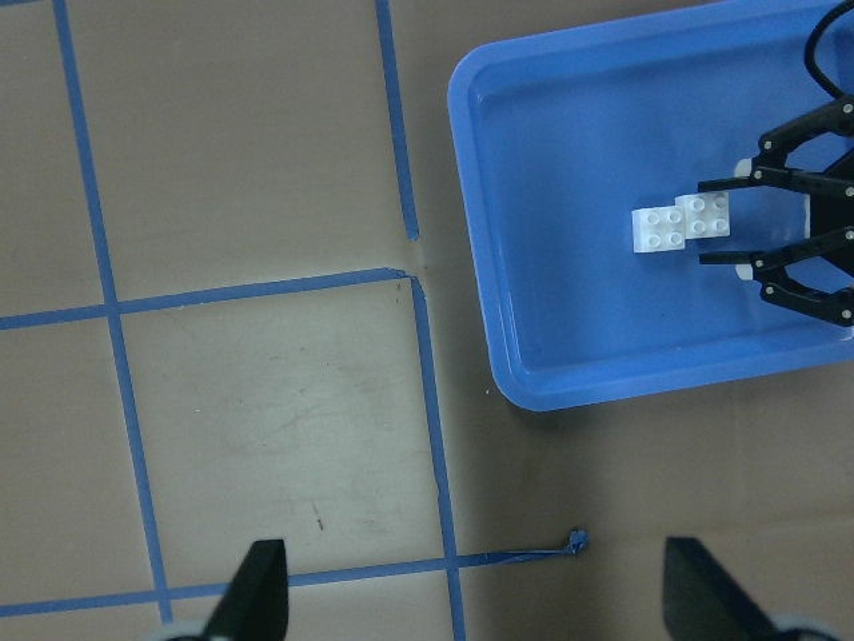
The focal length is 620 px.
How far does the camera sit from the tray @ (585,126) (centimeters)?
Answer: 46.4cm.
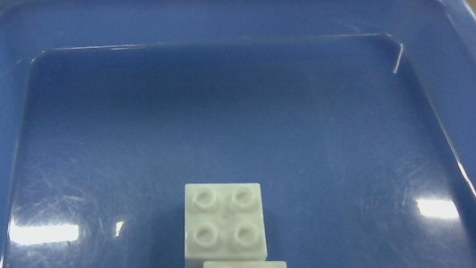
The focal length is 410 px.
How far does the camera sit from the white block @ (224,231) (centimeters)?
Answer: 16.3cm.
